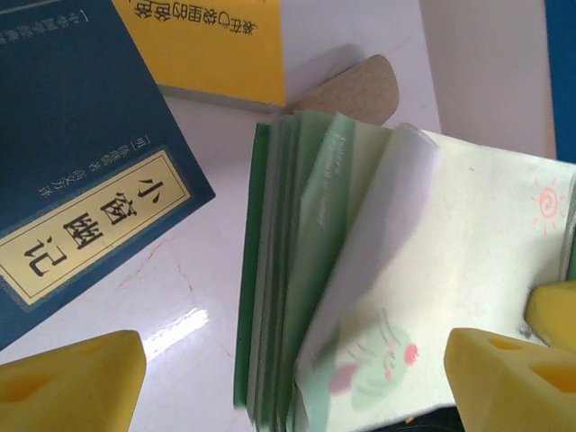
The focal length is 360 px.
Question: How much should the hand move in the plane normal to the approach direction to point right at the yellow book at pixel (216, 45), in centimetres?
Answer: Left: 5 centimetres, up: 7 centimetres

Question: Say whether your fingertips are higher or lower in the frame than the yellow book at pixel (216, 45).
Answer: Lower

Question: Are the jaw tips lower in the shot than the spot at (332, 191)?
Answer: Yes

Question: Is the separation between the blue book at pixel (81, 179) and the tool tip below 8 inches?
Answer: Yes

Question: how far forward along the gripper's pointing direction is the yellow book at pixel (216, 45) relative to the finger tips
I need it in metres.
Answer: About 0.18 metres

